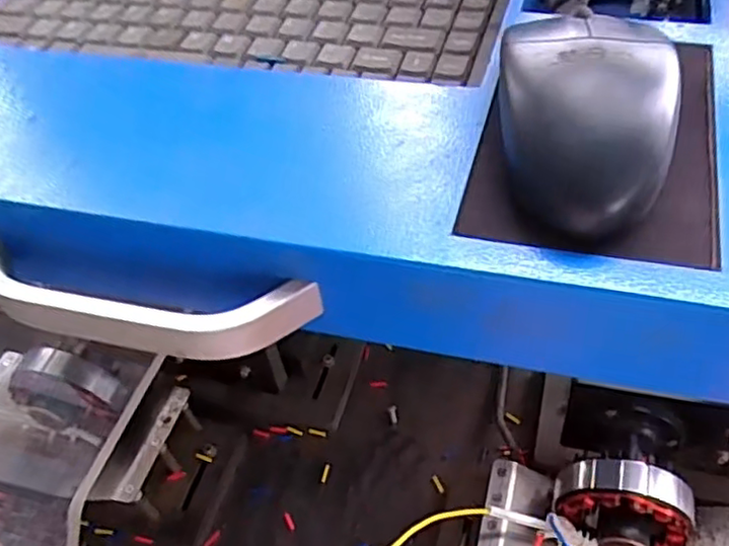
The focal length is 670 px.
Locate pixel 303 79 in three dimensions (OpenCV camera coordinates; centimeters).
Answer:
(-2.8, -9.1, 32.3)

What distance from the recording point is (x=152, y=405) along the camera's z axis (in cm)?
55.2

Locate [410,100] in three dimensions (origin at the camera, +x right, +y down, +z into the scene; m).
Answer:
(0.021, -0.079, 0.311)

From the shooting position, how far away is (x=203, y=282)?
0.31 m

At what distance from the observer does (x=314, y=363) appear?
1.997 feet

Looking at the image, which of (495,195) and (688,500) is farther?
(688,500)

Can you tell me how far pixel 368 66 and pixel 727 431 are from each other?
1.101 ft

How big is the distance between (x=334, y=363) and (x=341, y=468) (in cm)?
10.0

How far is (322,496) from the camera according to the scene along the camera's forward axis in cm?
54.3

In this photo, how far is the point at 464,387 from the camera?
59.6 cm

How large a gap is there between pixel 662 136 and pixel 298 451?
1.440 feet

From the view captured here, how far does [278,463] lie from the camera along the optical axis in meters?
0.57

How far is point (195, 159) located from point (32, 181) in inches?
2.58

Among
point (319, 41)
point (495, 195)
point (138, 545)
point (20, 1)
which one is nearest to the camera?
point (495, 195)

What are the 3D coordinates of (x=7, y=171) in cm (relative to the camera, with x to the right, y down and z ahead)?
(-13.3, -3.8, 26.1)

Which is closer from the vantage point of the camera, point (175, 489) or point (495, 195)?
point (495, 195)

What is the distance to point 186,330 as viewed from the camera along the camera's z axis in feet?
0.73

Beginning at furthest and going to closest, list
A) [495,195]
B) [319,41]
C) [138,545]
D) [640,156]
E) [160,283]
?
[138,545]
[319,41]
[160,283]
[495,195]
[640,156]

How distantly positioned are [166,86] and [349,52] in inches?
3.47

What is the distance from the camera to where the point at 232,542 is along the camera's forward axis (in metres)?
0.52

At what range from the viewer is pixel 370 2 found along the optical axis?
1.182 ft

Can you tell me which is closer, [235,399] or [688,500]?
[688,500]

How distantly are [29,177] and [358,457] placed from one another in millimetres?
376
